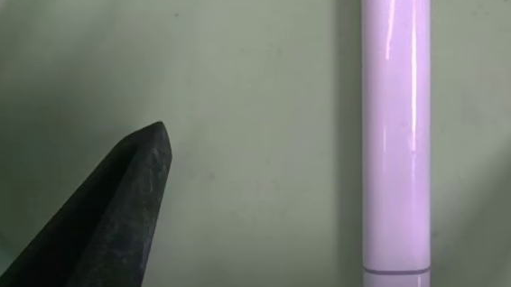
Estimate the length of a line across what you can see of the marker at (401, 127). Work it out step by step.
True span: about 1.6 cm
Edges: (362, 127), (430, 127)
Span in the image = 430 - 362 = 68 px
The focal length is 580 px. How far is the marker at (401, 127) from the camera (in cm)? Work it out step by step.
Depth = focal length * true span / span in the image = 580 * 1.6 / 68 = 13.6 cm
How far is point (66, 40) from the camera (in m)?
0.146
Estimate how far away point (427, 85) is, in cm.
13.4
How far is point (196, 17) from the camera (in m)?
0.144
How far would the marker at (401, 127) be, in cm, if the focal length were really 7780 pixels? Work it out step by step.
Depth = focal length * true span / span in the image = 7780 * 1.6 / 68 = 183.1 cm
